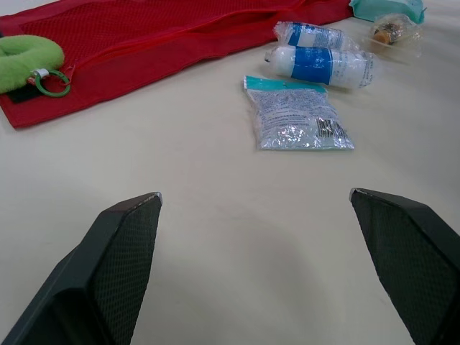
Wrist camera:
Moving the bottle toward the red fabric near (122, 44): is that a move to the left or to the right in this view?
left
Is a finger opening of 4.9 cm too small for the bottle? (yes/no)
no
